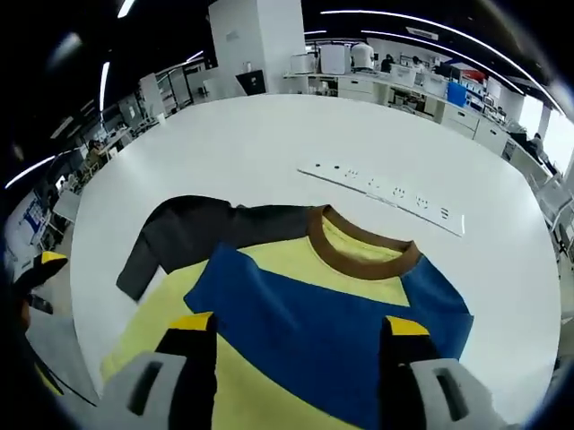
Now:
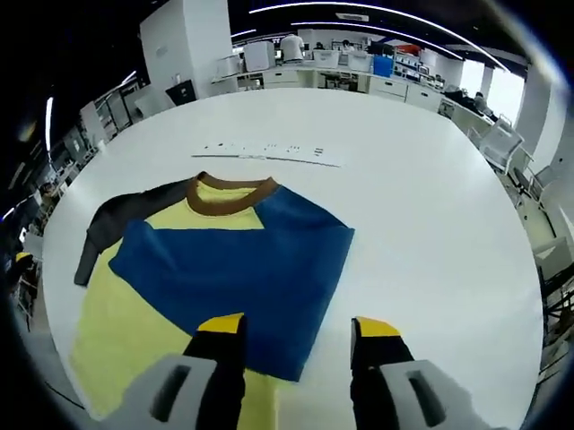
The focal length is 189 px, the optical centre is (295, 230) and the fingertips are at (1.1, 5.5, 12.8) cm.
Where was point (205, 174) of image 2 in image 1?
[331, 209]
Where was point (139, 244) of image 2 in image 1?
[237, 284]
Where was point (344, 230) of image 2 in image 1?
[468, 318]
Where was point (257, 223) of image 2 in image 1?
[403, 299]
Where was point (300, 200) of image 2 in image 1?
[441, 278]
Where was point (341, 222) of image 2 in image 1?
[467, 309]
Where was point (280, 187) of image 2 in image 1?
[422, 257]
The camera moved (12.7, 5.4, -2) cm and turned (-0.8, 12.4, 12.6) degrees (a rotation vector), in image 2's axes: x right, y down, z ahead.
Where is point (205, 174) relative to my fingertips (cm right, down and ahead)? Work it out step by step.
In image 1: (331, 209)
Lens distortion: too large to triangulate
Depth ≈ 26.6 cm
Right of the camera ≈ -14.2 cm
Down from the camera ≈ -8.9 cm
Offset = (right, down, depth) - fingertips = (-14.2, -8.9, 26.6) - (1.1, 5.5, 12.8) = (-15.3, -14.4, 13.8) cm
Between the fingers? no
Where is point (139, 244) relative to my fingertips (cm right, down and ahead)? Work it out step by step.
In image 1: (237, 284)
Lens distortion: too large to triangulate
Depth ≈ 19.0 cm
Right of the camera ≈ -21.0 cm
Down from the camera ≈ 1.9 cm
Offset = (right, down, depth) - fingertips = (-21.0, 1.9, 19.0) - (1.1, 5.5, 12.8) = (-22.1, -3.6, 6.2) cm
Between the fingers? no
